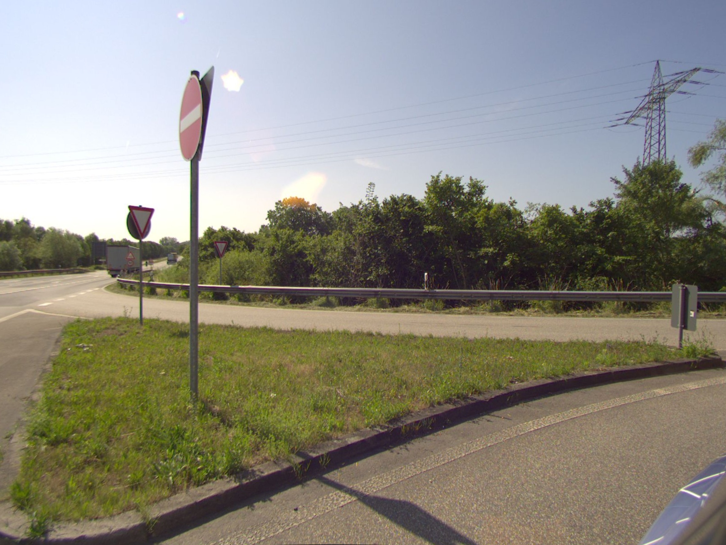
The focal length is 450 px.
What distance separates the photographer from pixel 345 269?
2432cm

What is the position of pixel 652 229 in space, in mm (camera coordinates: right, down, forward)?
(16195, -2359, 26446)

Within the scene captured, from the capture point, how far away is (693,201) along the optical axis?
100ft

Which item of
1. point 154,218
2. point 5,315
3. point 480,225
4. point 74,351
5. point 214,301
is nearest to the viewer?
point 74,351

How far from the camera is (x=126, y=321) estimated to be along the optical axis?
1047 cm

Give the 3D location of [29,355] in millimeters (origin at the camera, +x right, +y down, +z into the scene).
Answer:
(-5557, 1337, 7163)

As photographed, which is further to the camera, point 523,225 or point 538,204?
point 538,204

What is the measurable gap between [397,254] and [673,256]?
16.3 metres

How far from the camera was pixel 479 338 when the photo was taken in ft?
32.7

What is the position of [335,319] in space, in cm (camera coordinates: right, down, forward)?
(-81, 132, 1310)

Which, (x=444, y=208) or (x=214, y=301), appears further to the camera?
(x=444, y=208)

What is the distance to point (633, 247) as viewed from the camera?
23951mm

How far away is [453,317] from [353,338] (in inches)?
236

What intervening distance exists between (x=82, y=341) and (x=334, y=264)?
17.4m

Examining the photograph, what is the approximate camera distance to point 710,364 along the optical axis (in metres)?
7.32

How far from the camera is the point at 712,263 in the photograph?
25354 mm

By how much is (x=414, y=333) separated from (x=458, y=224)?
1331cm

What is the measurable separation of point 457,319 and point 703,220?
74.5 ft

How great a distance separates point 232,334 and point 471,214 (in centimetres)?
1769

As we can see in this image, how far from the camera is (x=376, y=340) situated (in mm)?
8494

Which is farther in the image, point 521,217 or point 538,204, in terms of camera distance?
point 538,204

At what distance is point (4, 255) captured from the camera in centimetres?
5501

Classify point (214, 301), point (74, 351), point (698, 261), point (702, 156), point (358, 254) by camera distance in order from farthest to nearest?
point (702, 156)
point (698, 261)
point (358, 254)
point (214, 301)
point (74, 351)
